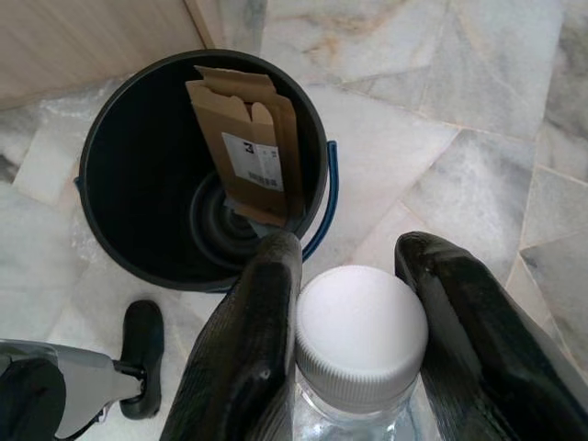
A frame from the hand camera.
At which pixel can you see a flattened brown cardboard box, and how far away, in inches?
(x=243, y=146), 20.7 in
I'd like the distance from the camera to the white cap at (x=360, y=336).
2.8 in
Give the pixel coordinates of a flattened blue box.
I don't see a flattened blue box.
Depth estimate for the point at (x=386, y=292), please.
3.1 in
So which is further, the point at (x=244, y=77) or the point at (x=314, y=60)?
the point at (x=314, y=60)
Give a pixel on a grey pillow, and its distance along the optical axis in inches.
The camera can't see the grey pillow from here.
